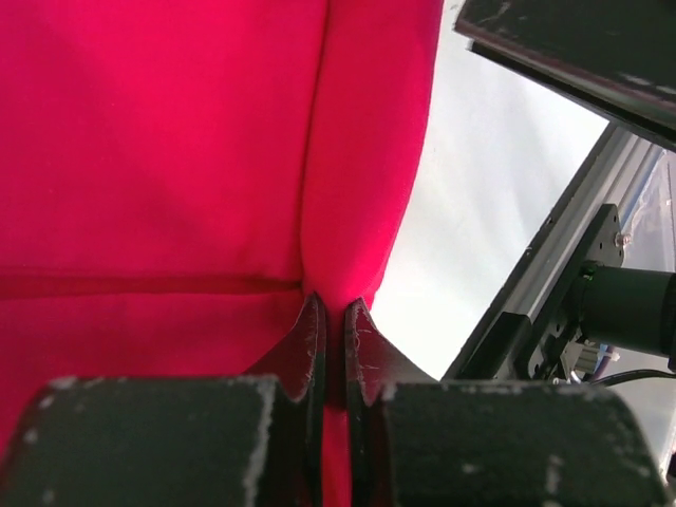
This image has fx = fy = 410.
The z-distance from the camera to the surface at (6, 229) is 0.101 m.
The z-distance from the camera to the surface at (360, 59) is 0.152 m.
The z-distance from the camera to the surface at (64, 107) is 0.107 m.
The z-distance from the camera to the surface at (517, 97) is 0.269 m.
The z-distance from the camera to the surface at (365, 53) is 0.151 m.
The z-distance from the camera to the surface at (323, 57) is 0.159 m.
